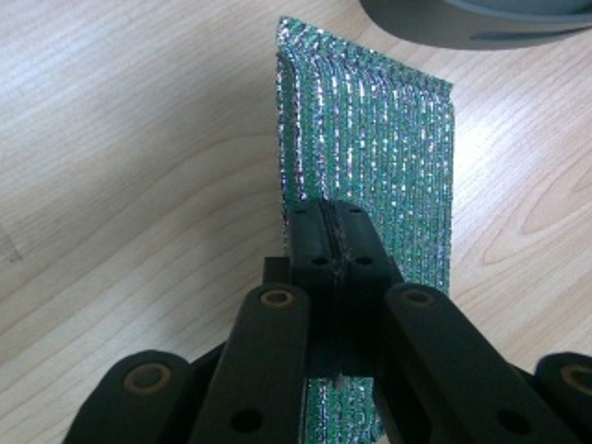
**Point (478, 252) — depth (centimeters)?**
21.2 cm

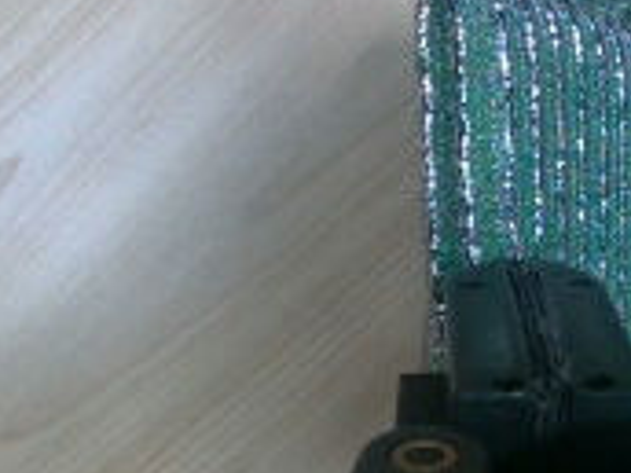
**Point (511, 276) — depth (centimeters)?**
11.6 cm

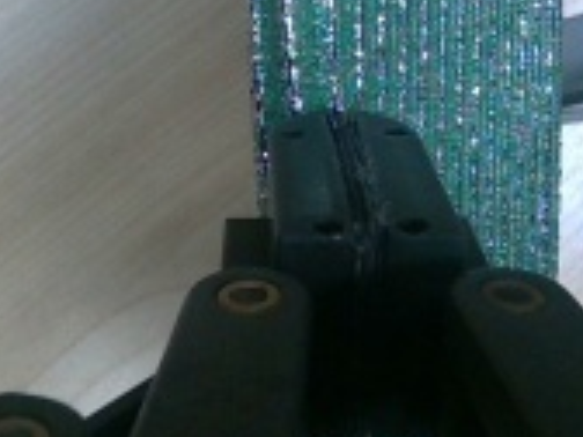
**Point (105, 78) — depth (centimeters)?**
22.0 cm

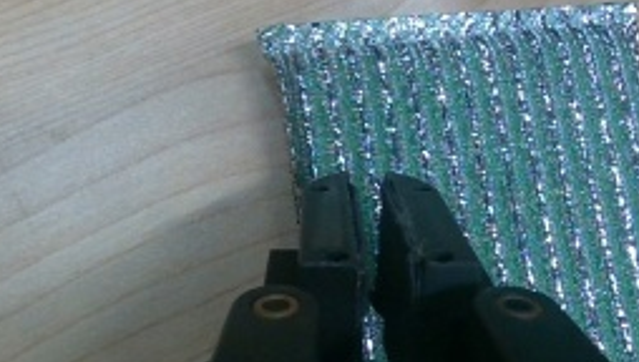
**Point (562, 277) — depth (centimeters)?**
11.2 cm

